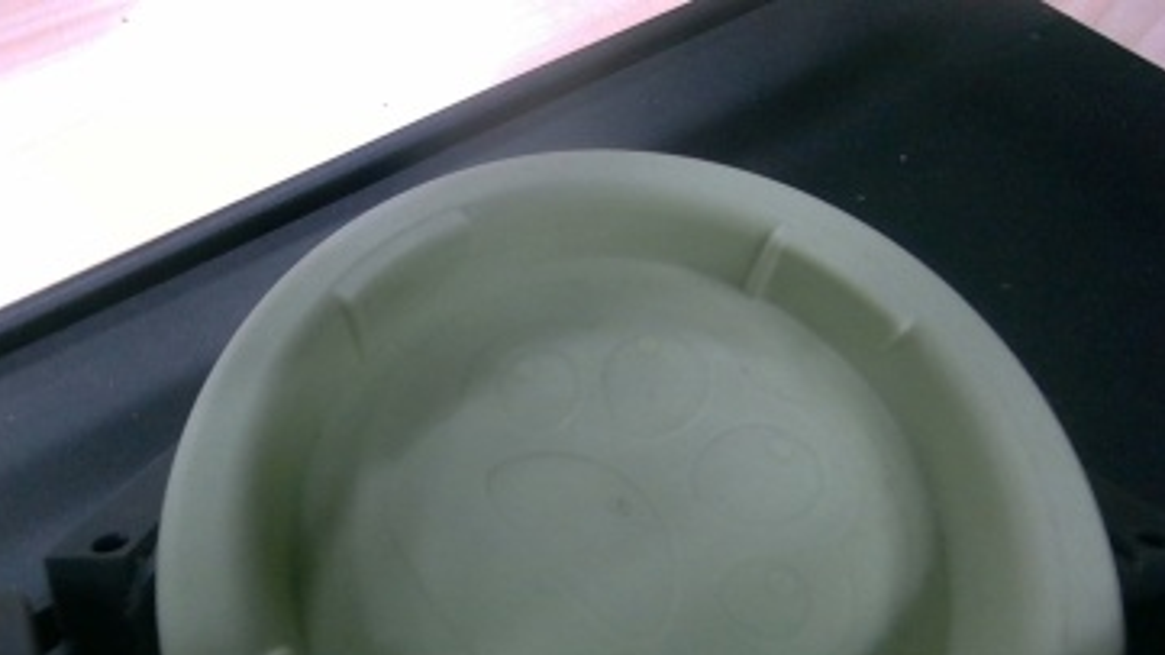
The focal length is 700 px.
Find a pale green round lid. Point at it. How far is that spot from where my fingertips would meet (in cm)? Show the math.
Where the fingertips would meet: pixel (579, 434), depth ≈ 11.4 cm
Pale green round lid: pixel (630, 504), depth ≈ 6.6 cm
Ahead = object depth − fingertip depth = 6.6 − 11.4 = -4.8 cm
Right of the fingertips ≈ 0.1 cm
Down from the fingertips ≈ 0.4 cm
Distance = √(ahead² + right² + down²) = √((-4.8)² + 0.1² + 0.4²) = 4.8 cm
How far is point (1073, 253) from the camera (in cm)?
16.7
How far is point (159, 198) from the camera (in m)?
0.19
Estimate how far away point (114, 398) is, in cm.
14.7
